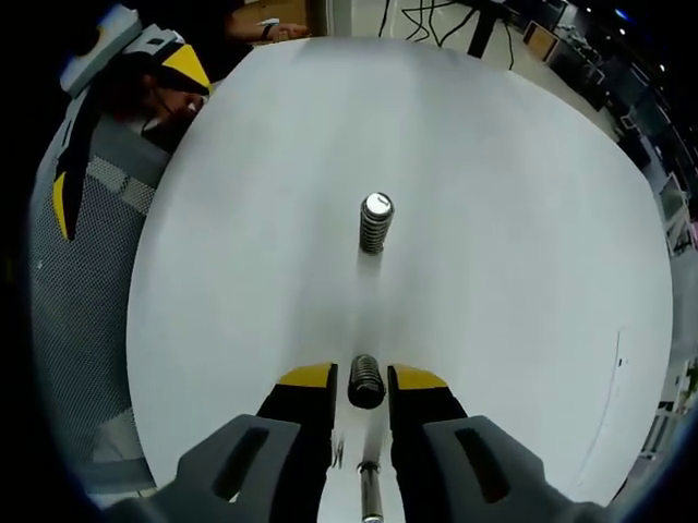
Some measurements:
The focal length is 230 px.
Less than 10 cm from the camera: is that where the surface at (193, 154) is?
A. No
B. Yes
A

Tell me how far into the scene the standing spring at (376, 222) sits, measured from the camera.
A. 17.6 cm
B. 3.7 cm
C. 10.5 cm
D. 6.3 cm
C

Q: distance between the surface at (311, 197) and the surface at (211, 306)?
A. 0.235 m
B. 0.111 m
B

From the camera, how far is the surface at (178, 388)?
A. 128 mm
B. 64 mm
A

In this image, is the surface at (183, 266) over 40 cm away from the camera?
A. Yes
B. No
B

